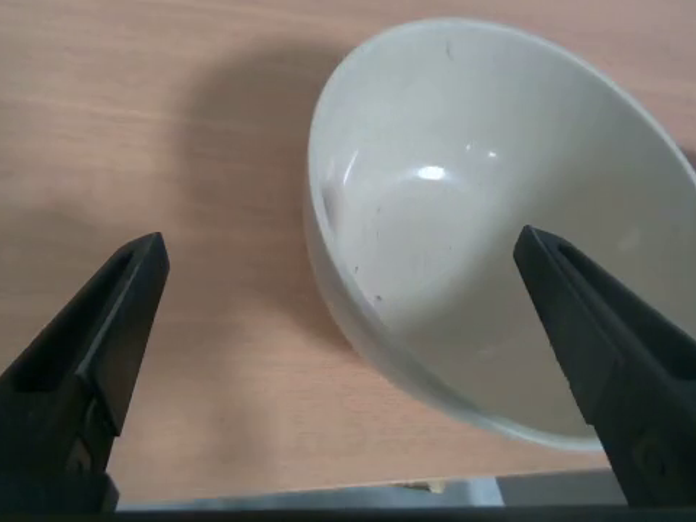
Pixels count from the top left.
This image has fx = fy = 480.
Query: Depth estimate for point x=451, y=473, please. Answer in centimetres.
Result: It's about 17.4 centimetres away.
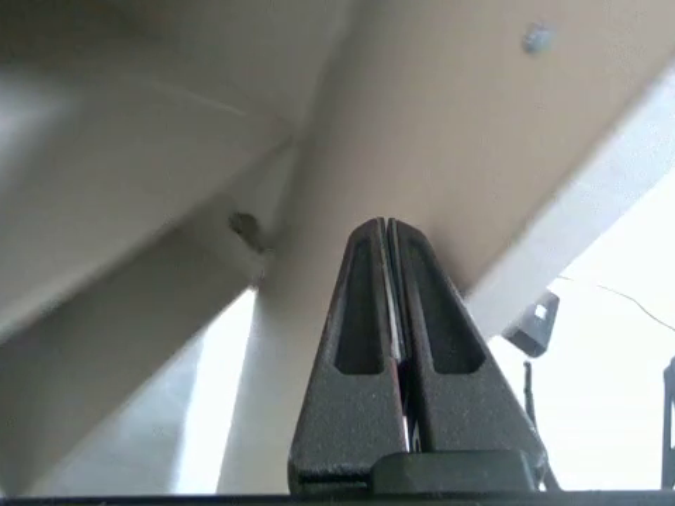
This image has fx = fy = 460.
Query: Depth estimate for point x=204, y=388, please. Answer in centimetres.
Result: It's about 73.3 centimetres away.
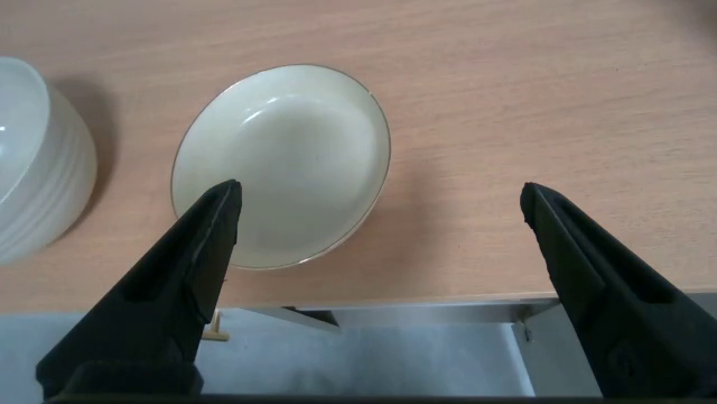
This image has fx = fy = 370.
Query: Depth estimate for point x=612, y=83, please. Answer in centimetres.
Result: It's about 22.2 centimetres away.
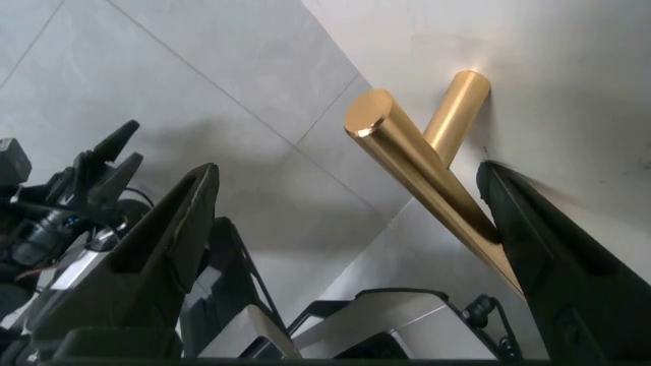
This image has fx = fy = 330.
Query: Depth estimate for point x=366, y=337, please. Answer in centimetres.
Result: It's about 58.6 centimetres away.
